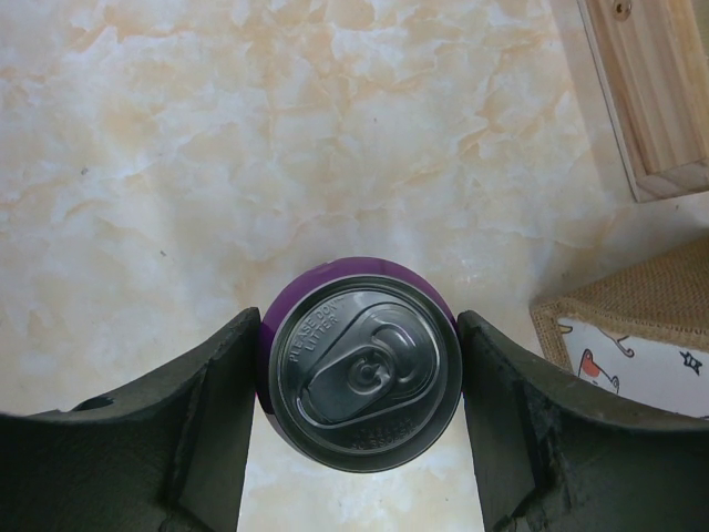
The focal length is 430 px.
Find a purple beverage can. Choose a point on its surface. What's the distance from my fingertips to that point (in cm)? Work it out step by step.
Where the fingertips would meet: at (362, 322), depth ≈ 14.9 cm
Purple beverage can: at (360, 379), depth ≈ 12.0 cm
Ahead = object depth - fingertip depth = 12.0 - 14.9 = -2.9 cm
Right of the fingertips ≈ -0.1 cm
Down from the fingertips ≈ 1.2 cm
Straight-line distance = √(ahead² + right² + down²) = √((-2.9)² + (-0.1)² + 1.2²) = 3.1 cm
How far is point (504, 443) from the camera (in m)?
0.09
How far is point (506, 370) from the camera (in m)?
0.09
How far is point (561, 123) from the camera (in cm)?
25.9
